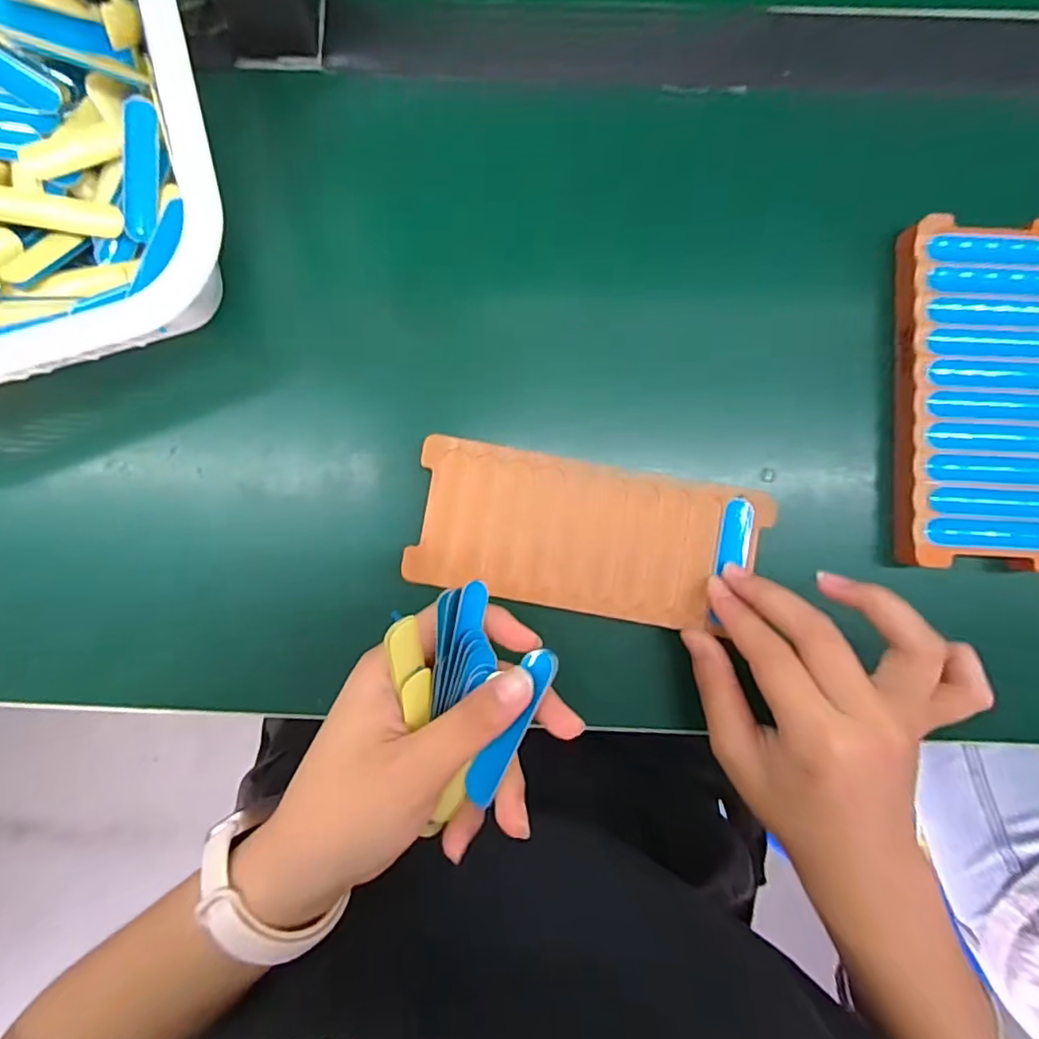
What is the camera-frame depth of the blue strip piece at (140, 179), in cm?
26.4
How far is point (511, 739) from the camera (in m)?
0.22
